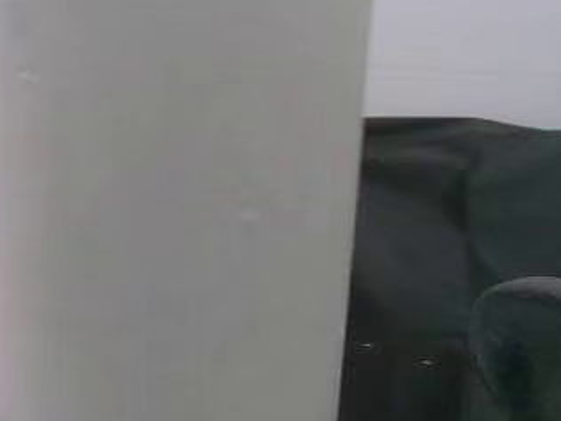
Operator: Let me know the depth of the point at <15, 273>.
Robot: approx. 2.2 inches
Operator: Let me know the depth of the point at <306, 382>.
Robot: approx. 2.5 inches
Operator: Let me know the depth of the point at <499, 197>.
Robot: approx. 15.9 inches
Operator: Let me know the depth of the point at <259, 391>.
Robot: approx. 2.4 inches
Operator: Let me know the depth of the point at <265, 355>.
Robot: approx. 2.4 inches
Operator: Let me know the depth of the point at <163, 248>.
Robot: approx. 2.1 inches
